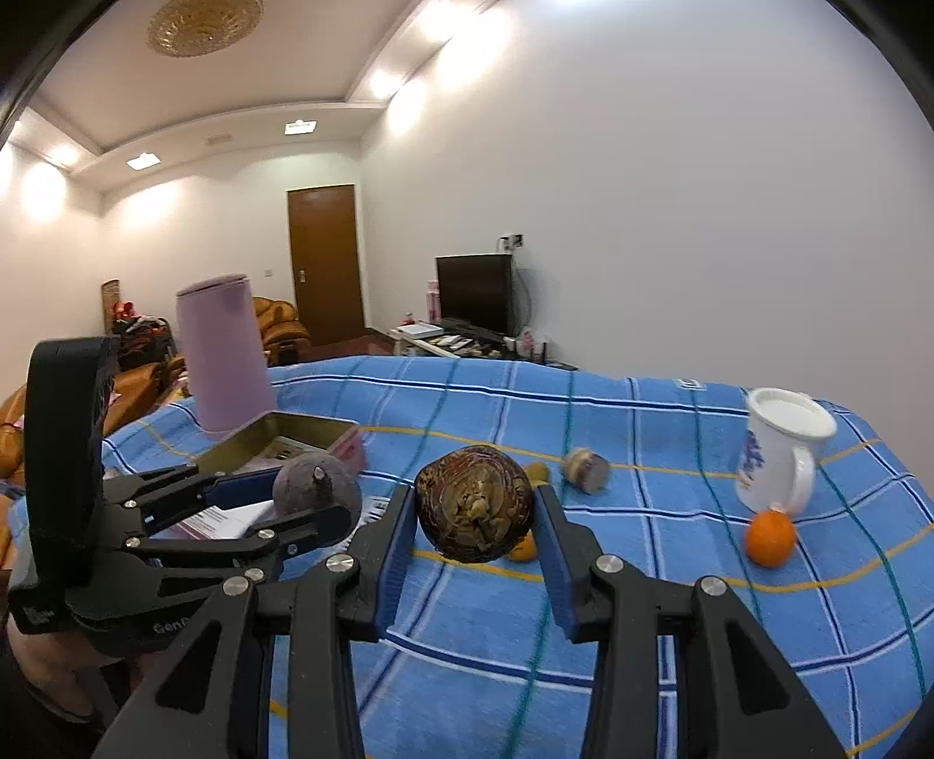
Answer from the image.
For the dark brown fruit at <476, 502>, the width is 1.5 inches.
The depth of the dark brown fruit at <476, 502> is 4.1 inches.
